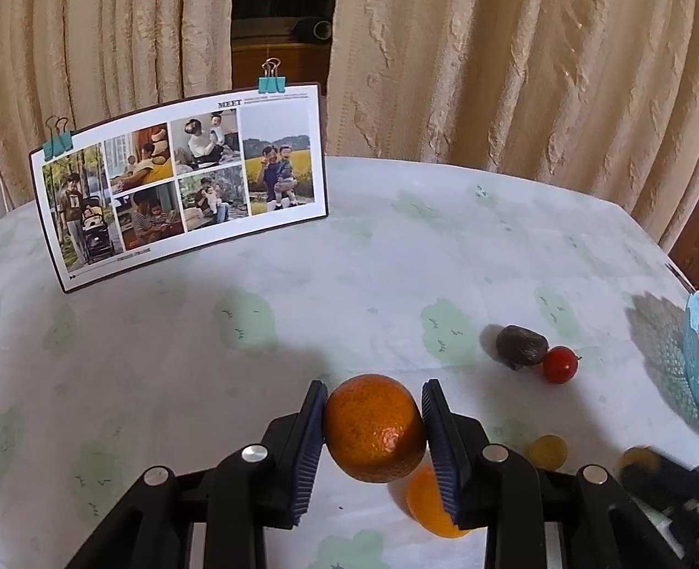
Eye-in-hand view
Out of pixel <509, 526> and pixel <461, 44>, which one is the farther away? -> Pixel <461, 44>.
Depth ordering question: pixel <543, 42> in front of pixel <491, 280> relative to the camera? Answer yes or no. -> No.
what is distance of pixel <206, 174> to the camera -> 11.1 inches.
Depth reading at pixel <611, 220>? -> 17.9 inches.
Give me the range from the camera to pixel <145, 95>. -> 16.6 inches.
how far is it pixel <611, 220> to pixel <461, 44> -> 15.7 inches.
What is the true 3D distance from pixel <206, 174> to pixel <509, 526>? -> 12.7 inches.
